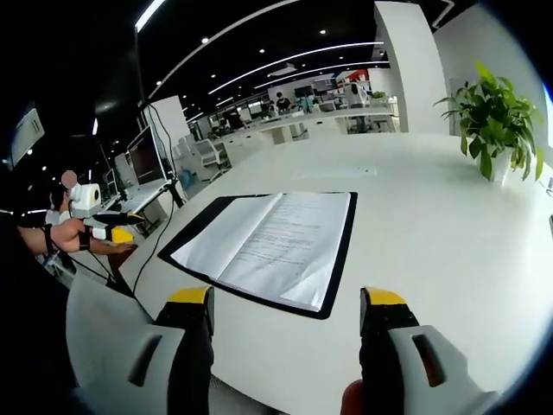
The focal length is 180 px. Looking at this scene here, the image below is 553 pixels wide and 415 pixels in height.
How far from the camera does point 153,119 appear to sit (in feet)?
10.371

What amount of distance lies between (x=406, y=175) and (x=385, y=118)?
3.753 meters

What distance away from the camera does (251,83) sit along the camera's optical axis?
4.882m

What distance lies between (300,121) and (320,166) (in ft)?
6.669

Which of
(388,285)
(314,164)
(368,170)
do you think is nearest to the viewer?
(388,285)

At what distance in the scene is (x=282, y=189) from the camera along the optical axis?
55.1 cm

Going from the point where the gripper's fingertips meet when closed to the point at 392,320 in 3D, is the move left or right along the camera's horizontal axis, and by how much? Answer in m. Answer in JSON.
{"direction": "right", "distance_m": 0.038}

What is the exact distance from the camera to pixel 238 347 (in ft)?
0.614

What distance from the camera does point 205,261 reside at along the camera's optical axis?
1.146 feet

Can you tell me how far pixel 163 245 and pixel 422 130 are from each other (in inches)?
120.81

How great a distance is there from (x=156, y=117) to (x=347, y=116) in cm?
422.7

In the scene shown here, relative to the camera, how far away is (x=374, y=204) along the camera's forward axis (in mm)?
368

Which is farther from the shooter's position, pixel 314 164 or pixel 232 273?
pixel 314 164

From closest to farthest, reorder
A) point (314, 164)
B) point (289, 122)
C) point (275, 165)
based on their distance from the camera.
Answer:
point (314, 164)
point (275, 165)
point (289, 122)

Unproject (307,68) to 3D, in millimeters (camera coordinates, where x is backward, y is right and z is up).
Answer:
(-4802, 807, 4869)

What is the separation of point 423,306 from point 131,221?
0.571 metres

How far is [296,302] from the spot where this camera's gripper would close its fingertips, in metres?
0.111

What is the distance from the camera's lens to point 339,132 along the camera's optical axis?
2.307m

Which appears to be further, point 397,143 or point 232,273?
point 397,143

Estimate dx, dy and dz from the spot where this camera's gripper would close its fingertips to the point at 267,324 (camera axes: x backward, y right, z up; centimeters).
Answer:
(-8.7, -2.6, -9.1)

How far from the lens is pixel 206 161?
10.476ft

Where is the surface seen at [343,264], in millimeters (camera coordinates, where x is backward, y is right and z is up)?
(-265, 93, -83)

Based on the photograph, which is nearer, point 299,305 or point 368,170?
point 299,305

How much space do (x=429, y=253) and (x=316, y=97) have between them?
5.442 m

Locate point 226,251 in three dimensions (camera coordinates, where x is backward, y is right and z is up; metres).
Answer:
(-0.358, -0.117, -0.082)

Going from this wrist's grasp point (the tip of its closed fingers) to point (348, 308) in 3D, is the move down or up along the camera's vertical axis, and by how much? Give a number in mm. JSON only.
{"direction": "down", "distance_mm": 64}

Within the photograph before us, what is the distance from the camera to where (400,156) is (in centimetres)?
55.1
